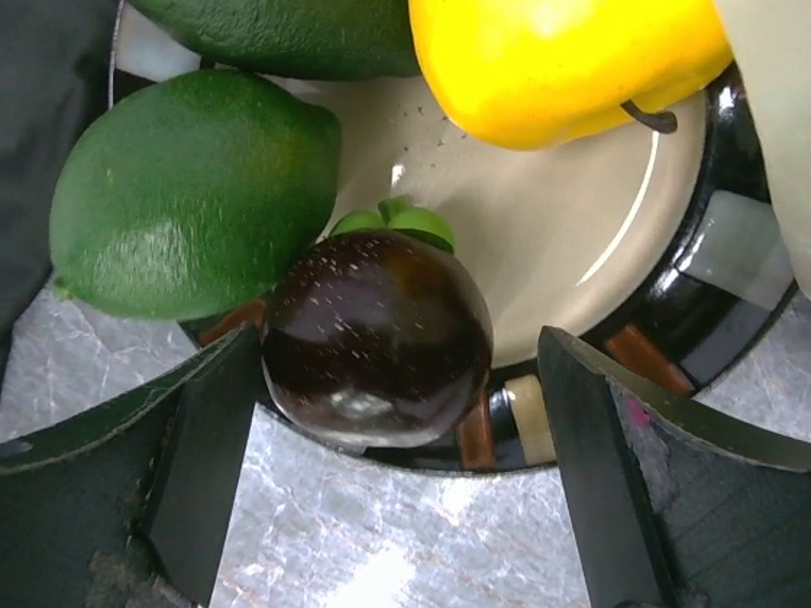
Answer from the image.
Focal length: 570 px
> Would panning the wrist camera slightly right bring the yellow fruit at [559, 16] nearer the image centre? Answer in JSON.
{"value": "yes"}
> Suppose the arm on whichever side of the frame is closer handles the yellow fruit at [559, 16]. Is that the left-side arm? Answer in JSON.
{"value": "no"}
> With image rows numbered from the top starting at zero, is the row number of the dark round fruit at [377, 336] smaller than that of the yellow fruit at [559, 16]? Answer in JSON.
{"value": "no"}
